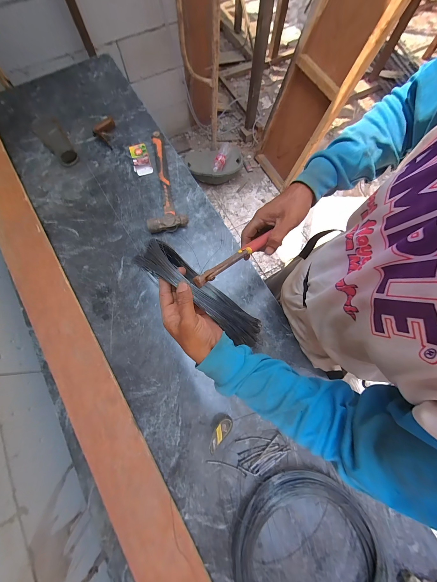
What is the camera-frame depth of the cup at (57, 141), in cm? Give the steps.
Edge pixels: (37, 118), (73, 163)
Physical size across the line of sight ≈ 17.8 cm
Size in the image = sqrt((73 - 37)^2 + (163 - 118)^2) = 58 px
Focal length ≈ 220 px
Depth = focal length * physical size / size in the image = 220 * 17.8 / 58 = 67.5 cm
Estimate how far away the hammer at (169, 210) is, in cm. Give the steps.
Edge pixels: (154, 131), (183, 227)
Physical size across the line of sight ≈ 31.4 cm
Size in the image = sqrt((183 - 154)^2 + (227 - 131)^2) = 100 px
Depth = focal length * physical size / size in the image = 220 * 31.4 / 100 = 69.1 cm
